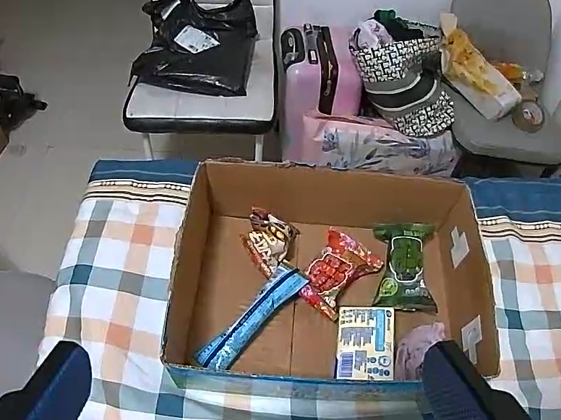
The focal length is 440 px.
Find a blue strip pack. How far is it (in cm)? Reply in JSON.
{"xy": [251, 320], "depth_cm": 48.5}
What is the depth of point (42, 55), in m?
2.127
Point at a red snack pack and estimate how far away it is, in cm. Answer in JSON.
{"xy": [335, 270], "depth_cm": 52.9}
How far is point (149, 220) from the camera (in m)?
0.599
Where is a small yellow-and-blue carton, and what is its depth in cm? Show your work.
Pixel: (366, 343)
Edges: (336, 343), (394, 344)
Size in the image = √((394 - 336)² + (344 - 343)²) = 58 px
True size ≈ 6.2 cm
Distance = focal length · true size / size in the image = 440 · 6.2 / 58 = 47.0 cm
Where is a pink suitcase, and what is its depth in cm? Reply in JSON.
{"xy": [323, 67], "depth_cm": 120.7}
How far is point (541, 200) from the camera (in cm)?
62.6
